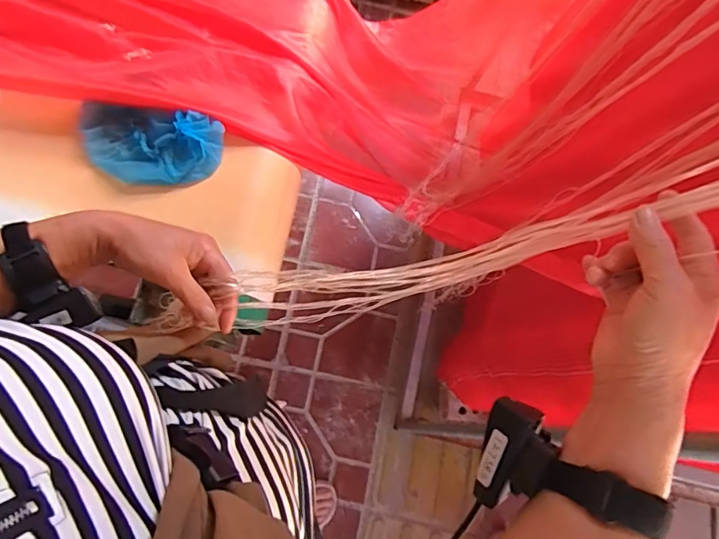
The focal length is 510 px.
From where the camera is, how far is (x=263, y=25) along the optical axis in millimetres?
764

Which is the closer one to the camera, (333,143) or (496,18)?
(333,143)

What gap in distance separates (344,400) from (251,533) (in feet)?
3.588

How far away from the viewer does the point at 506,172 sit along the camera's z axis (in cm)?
90.6

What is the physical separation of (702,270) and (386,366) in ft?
3.419

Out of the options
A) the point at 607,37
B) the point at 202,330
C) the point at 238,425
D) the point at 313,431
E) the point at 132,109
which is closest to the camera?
the point at 238,425

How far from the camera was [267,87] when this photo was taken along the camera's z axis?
73.8 centimetres

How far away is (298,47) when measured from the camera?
0.773 m

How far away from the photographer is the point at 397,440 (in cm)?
131.0

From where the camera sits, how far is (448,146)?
1015mm

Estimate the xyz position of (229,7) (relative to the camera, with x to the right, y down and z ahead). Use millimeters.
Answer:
(-200, -401, 759)

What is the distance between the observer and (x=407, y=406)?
129.3cm

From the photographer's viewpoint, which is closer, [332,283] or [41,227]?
[41,227]

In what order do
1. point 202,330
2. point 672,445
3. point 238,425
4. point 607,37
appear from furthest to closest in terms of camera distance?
1. point 607,37
2. point 202,330
3. point 238,425
4. point 672,445

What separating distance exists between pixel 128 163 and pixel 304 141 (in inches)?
10.12

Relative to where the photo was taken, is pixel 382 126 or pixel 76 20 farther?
pixel 382 126

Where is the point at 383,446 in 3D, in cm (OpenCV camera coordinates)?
(5.9, 45.5, 130.6)

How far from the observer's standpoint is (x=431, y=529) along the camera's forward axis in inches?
50.52

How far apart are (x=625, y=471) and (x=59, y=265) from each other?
1.447 ft

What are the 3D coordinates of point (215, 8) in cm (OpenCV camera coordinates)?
(-22.1, -39.9, 75.5)

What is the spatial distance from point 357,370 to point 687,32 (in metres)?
0.994

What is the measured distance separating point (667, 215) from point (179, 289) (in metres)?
0.379

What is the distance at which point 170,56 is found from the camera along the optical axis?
713 mm
